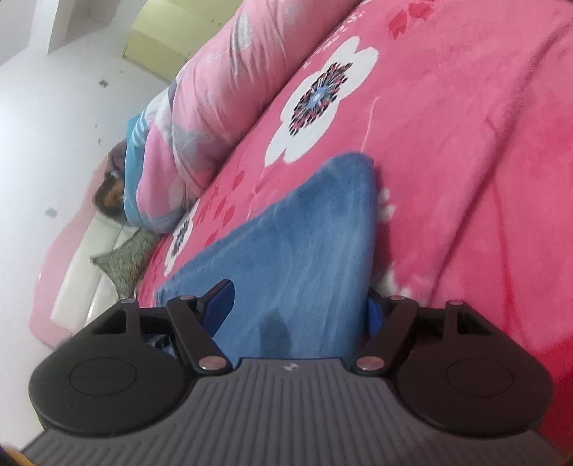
1. Tell me the distance from the viewpoint to the spot at (483, 121). Use m.
Somewhere near 0.114 m.
2. Report the depth value at the spot at (94, 71). Use m.
1.549 m, roughly.
3. depth from camera for the spot at (260, 385)
Use m.
Estimated at 0.050 m.
4. Check which of the spot at (370, 200) and the spot at (365, 277) is farther from the camera.
The spot at (370, 200) is the more distant one.
5. Looking at this photo, what's the depth of the spot at (298, 138), in m?
0.346 m or so.
6. How far does the camera sit from the spot at (95, 280), in m?
1.063 m from the camera.
